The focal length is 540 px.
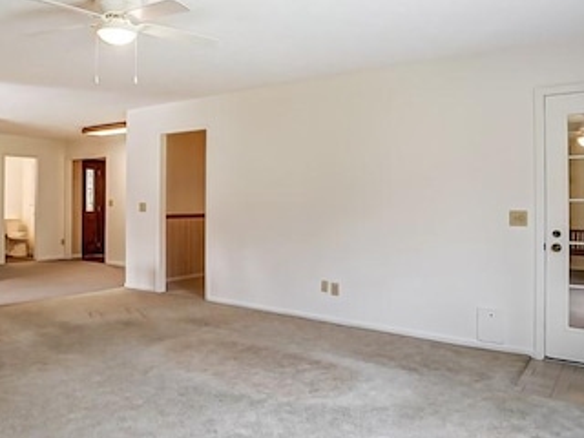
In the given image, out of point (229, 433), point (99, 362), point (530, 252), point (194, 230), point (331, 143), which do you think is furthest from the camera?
point (194, 230)

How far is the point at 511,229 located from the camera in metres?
4.78

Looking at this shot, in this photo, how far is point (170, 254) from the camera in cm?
748

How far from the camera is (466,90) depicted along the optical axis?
4.88m

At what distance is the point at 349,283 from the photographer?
217 inches

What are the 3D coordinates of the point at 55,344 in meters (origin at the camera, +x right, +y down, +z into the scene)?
(-1.98, 1.05, 4.30)

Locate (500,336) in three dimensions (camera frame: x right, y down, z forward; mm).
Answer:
(1629, 943, 4853)

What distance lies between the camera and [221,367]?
395 centimetres

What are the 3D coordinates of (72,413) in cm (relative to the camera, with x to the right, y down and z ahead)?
(-125, 110, 294)

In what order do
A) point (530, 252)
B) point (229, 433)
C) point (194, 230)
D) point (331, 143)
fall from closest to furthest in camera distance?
point (229, 433) < point (530, 252) < point (331, 143) < point (194, 230)

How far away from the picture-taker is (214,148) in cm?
639

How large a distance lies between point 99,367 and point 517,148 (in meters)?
3.66

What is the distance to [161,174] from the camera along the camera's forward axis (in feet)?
22.8

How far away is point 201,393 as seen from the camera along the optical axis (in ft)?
11.2

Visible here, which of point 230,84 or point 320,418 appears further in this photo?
point 230,84

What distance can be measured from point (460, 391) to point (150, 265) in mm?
4441

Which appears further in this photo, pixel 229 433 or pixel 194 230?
pixel 194 230

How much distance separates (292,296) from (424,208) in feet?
5.43

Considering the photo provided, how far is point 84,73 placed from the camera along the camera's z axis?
487 centimetres

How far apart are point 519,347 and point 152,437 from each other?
3.21 m

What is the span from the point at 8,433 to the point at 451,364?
3.13 meters

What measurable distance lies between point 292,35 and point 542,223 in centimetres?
244

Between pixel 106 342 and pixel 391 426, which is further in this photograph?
pixel 106 342
